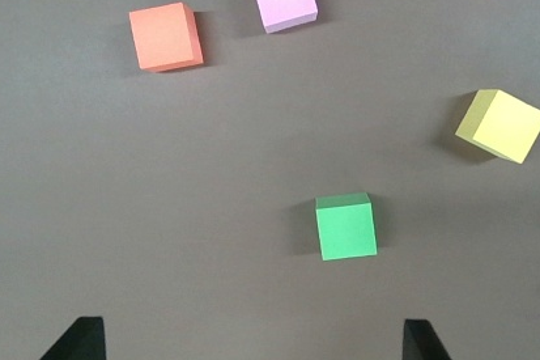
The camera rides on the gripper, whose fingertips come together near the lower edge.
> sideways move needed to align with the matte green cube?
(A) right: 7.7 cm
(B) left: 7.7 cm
(A)
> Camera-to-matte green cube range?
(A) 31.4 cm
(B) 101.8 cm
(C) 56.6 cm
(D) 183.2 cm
(C)
